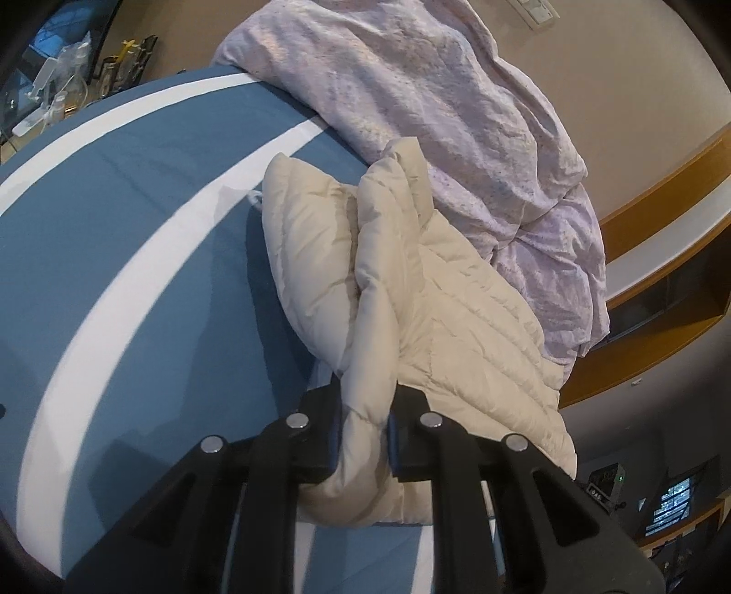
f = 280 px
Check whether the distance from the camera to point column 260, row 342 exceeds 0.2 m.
No

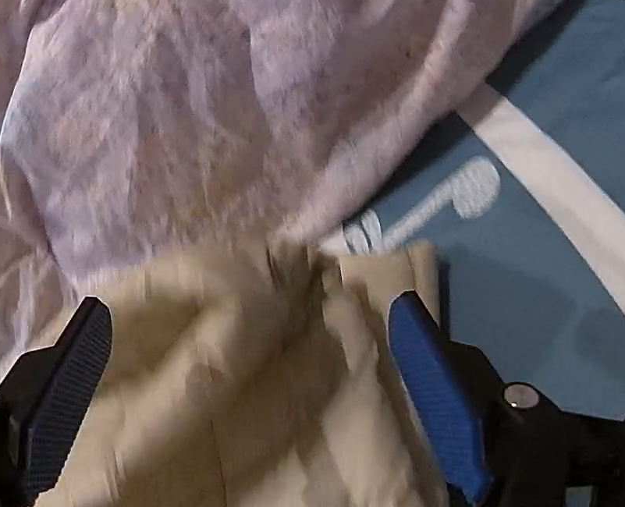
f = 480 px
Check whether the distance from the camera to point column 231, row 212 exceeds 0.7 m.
No

